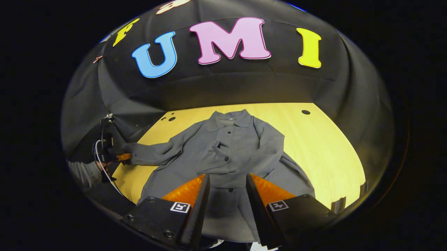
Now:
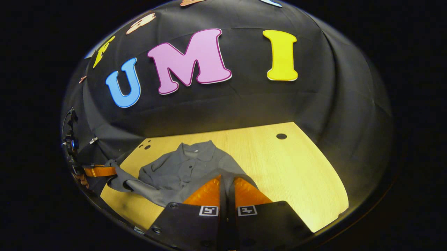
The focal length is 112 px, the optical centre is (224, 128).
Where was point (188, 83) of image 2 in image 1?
[230, 57]
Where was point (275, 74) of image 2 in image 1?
[304, 61]
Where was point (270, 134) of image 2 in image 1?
[295, 109]
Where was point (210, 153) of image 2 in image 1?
[247, 121]
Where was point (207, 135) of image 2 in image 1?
[237, 107]
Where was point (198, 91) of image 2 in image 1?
[239, 64]
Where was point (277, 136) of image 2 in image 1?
[302, 111]
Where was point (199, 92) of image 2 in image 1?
[239, 65]
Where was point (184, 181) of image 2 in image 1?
[224, 145]
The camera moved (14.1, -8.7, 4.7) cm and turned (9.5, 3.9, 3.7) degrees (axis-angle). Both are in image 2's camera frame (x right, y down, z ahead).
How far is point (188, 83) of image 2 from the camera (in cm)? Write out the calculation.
Same point in image 1: (230, 57)
Lens distortion: too large to triangulate
Estimated depth ≈ 45.8 cm
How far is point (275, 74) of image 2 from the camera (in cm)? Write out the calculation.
Same point in image 1: (304, 61)
Lens distortion: too large to triangulate
Estimated depth ≈ 42.5 cm
